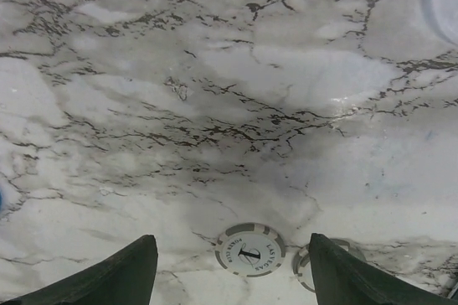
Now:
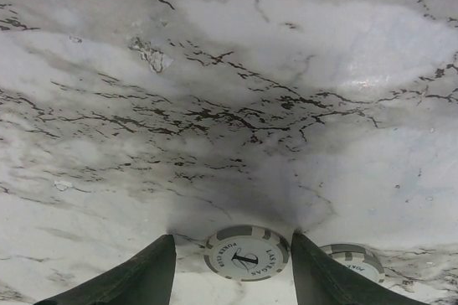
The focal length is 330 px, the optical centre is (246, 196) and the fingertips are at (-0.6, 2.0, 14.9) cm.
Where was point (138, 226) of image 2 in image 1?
[162, 226]
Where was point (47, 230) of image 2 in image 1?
[88, 231]
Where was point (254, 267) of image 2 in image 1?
[257, 262]
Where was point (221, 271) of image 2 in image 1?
[229, 267]
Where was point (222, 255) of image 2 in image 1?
[230, 251]
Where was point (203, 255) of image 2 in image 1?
[214, 252]
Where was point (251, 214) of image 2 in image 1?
[253, 212]
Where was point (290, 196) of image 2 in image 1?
[283, 195]
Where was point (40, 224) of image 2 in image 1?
[83, 226]
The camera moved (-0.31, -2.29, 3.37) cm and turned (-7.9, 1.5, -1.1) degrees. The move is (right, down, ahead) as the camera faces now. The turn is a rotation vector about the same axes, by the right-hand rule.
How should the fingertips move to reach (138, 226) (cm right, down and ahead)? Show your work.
In image 1: (162, 226)
Lens distortion: small
Corrected for the turn = (162, 226) rotated by (7.9, -1.5, 1.1) degrees = (153, 179)
Disparity in y = 179 - 226 = -47 px
Pixels from centre = 179 - 196 = -17 px
Depth = (focal length × move down - pixels from centre × move ahead) / disparity = (330 × (-2.29) - (-17) × 3.37) / (-47) = (-755.7 - (-57.29)) / (-47) = -698.41 / (-47) = 14.9 cm
Right of the camera = (x - centre x) × depth / focal length = (138 - 246) × 14.9 / 330 = -4.9 cm
Down from the camera = (y - centre y) × depth / focal length = (226 - 196) × 14.9 / 330 = 1.4 cm
From the fingertips = (right, down, depth) - fingertips = (-4.9, 1.4, 14.9) - (-0.6, 2.0, 14.9) = (-4.3, -0.6, 0.0) cm
Would closing now pinch that exact spot? maybe
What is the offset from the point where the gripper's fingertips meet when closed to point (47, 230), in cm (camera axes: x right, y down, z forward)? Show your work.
In image 1: (88, 231)
Lens distortion: small
Corrected for the turn = (88, 231) rotated by (7.9, -1.5, 1.1) degrees = (78, 182)
Disparity in y = 182 - 230 = -48 px
Pixels from centre = 182 - 196 = -14 px
Depth = (focal length × move down - pixels from centre × move ahead) / disparity = (330 × (-2.29) - (-14) × 3.37) / (-48) = (-755.7 - (-47.18)) / (-48) = -708.52 / (-48) = 14.8 cm
Right of the camera ≈ -9.1 cm
Down from the camera ≈ 1.5 cm
From the fingertips = (right, down, depth) - fingertips = (-9.1, 1.5, 14.8) - (-0.6, 2.0, 14.9) = (-8.5, -0.5, -0.1) cm
Would closing now pinch that exact spot? no
